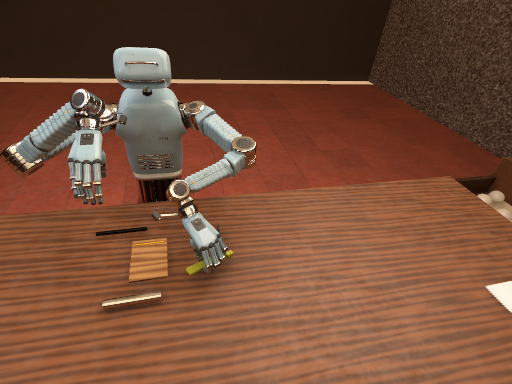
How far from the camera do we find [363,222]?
127.8 centimetres

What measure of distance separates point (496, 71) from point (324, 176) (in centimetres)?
271.7

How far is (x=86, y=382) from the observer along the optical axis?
28.21 inches

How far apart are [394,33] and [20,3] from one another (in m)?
5.813

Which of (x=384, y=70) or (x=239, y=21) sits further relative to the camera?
(x=384, y=70)

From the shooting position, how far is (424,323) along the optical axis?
3.009 ft

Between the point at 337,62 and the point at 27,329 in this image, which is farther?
the point at 337,62

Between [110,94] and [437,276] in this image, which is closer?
[437,276]

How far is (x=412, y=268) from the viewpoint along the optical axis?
1.092 meters

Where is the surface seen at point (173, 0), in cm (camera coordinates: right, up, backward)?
(-124.2, 288.4, -448.9)

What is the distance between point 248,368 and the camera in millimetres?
772

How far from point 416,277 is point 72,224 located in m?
1.279

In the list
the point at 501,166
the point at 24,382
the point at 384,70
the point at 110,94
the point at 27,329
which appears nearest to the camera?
the point at 24,382

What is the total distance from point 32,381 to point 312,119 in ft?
13.281

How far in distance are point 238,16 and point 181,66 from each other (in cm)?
123.5

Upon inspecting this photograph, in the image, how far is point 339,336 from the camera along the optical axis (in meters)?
0.861

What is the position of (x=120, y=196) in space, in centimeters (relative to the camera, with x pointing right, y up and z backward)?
(-114.7, -3.8, -252.4)

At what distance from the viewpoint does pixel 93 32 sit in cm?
448.0

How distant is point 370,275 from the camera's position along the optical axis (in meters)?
1.050

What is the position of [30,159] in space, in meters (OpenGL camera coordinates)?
(-0.684, 0.099, -0.904)

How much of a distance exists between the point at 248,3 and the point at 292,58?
1.192 m

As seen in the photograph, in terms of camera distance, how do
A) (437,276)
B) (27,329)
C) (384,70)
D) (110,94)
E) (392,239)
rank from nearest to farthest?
1. (27,329)
2. (437,276)
3. (392,239)
4. (110,94)
5. (384,70)

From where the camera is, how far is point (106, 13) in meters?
4.382
